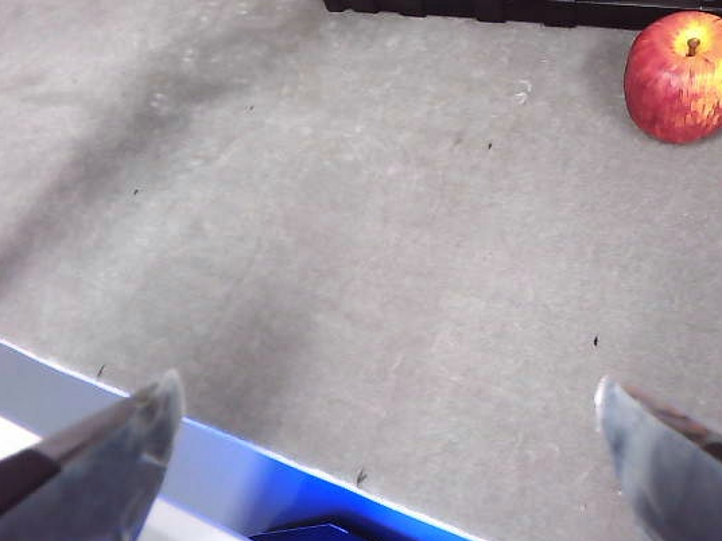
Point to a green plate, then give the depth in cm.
not in the image
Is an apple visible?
yes
